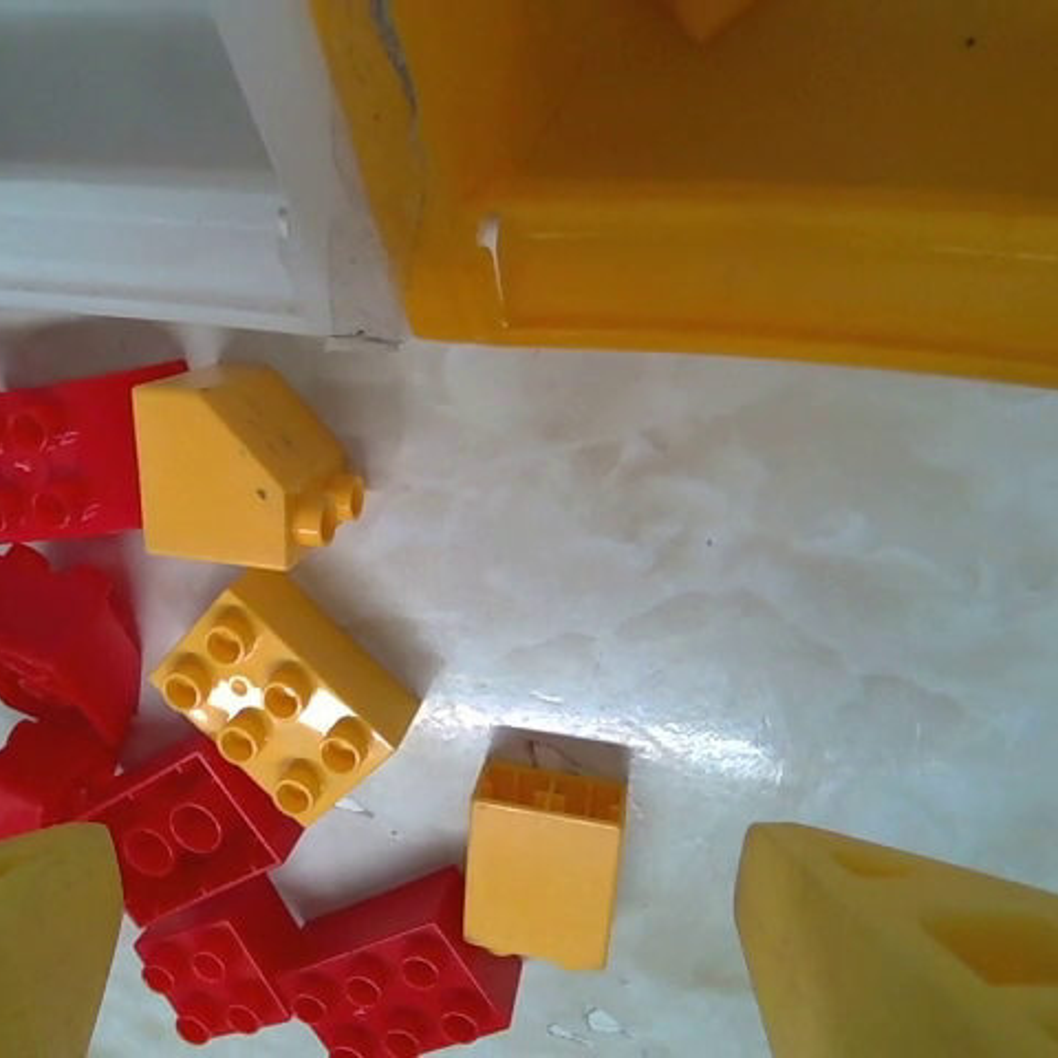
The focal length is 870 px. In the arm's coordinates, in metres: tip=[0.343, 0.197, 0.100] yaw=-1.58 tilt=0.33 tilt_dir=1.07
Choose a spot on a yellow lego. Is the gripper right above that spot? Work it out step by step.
Yellow lego: at (547, 851)
Going straight down, the gripper lands at: (553, 585)
Error right in the picture ≈ 0.003 m
Error up in the picture ≈ -0.054 m
Picture right, in the arm's axes = (cos(yaw), sin(yaw)) = (cos(-1.58), sin(-1.58)) = (-0.009, -1.000)
Picture up, in the arm's axes = (-sin(yaw), cos(yaw)) = (1.000, -0.009)
Move = error right * picture right + error up * picture up = 0.003 * (-0.009, -1.000) + (-0.054) * (1.000, -0.009) = (-0.054, -0.003) m
New position = tip + move = (0.343, 0.197) + (-0.054, -0.003) = (0.289, 0.194) m
Distance to move = sqrt((-0.054)^2 + (-0.003)^2) = 0.054 m
Lined up (within 0.02 m)? 0.054 >= 0.02, so no
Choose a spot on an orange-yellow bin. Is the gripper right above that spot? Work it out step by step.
Orange-yellow bin: at (776, 221)
Going straight down, the gripper lands at: (553, 585)
Error right in the picture ≈ 0.031 m
Error up in the picture ≈ 0.067 m
Picture right, in the arm's axes = (cos(yaw), sin(yaw)) = (cos(-1.58), sin(-1.58)) = (-0.009, -1.000)
Picture up, in the arm's axes = (-sin(yaw), cos(yaw)) = (1.000, -0.009)
Move = error right * picture right + error up * picture up = 0.031 * (-0.009, -1.000) + 0.067 * (1.000, -0.009) = (0.067, -0.032) m
New position = tip + move = (0.343, 0.197) + (0.067, -0.032) = (0.410, 0.165) m
Distance to move = sqrt(0.067^2 + (-0.032)^2) = 0.074 m
Lined up (within 0.02 m)? 0.074 >= 0.02, so no
